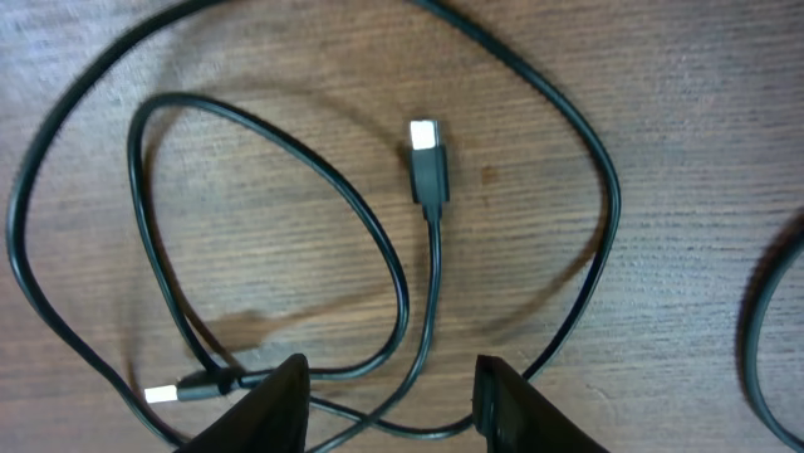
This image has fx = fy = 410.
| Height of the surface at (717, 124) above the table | 0.0 cm. |
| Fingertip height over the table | 4.2 cm. |
